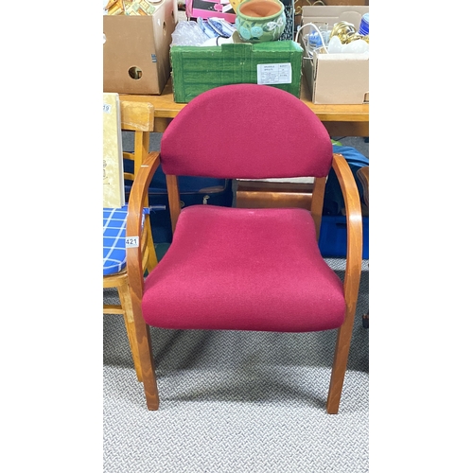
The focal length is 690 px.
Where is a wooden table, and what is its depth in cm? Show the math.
Location: (324, 113)
Edge pixels: (120, 97), (368, 118)
Size in pixels = sqrt((368 - 120)^2 + (118 - 97)^2) = 249 px
Actual size ≈ 80.4 cm
Depth = focal length * actual size / size in pixels = 690 * 80.4 / 249 = 222.8 cm
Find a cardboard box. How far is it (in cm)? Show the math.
Location: (235, 67)
Edge pixels: (171, 72), (301, 61)
Size in pixels = sqrt((301 - 171)^2 + (72 - 61)^2) = 130 px
Actual size ≈ 41.0 cm
Depth = focal length * actual size / size in pixels = 690 * 41.0 / 130 = 217.6 cm
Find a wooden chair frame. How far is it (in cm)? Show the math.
Location: (147, 251)
Edge pixels: (137, 377), (139, 103)
Size in pixels = sqrt((139 - 137)^2 + (377 - 103)^2) = 274 px
Actual size ≈ 84.1 cm
Depth = focal length * actual size / size in pixels = 690 * 84.1 / 274 = 211.8 cm
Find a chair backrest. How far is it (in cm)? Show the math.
Location: (246, 135)
Edge pixels: (163, 135), (329, 137)
Size in pixels = sqrt((329 - 163)^2 + (137 - 135)^2) = 166 px
Actual size ≈ 51.0 cm
Depth = focal length * actual size / size in pixels = 690 * 51.0 / 166 = 212.0 cm
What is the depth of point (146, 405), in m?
2.177
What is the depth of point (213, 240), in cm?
207.9
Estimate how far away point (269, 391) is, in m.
2.215
